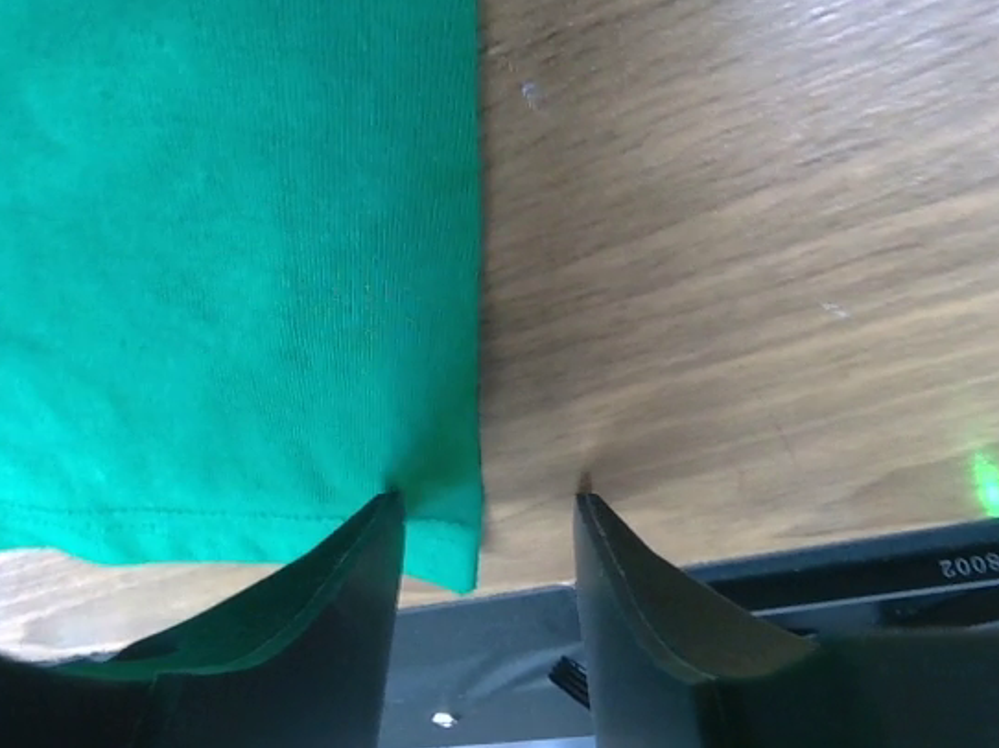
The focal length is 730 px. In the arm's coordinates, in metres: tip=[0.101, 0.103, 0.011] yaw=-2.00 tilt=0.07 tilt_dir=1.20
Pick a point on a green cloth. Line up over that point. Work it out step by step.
Green cloth: pixel (201, 181)
Going straight down, the gripper lands at: (487, 503)
Error right in the picture ≈ -0.034 m
Error up in the picture ≈ 0.075 m
Picture right, in the arm's axes = (cos(yaw), sin(yaw)) = (cos(-2.00), sin(-2.00)) = (-0.416, -0.909)
Picture up, in the arm's axes = (-sin(yaw), cos(yaw)) = (0.909, -0.416)
Move = error right · picture right + error up · picture up = -0.034 · (-0.416, -0.909) + 0.075 · (0.909, -0.416) = (0.082, 0.000) m
Goal = tip + move = (0.101, 0.103) + (0.082, 0.000) = (0.183, 0.103) m
Distance to move = √(0.082² + 0.000²) = 0.082 m
Already lined up (within 0.02 m)? 0.082 ≥ 0.02, so no
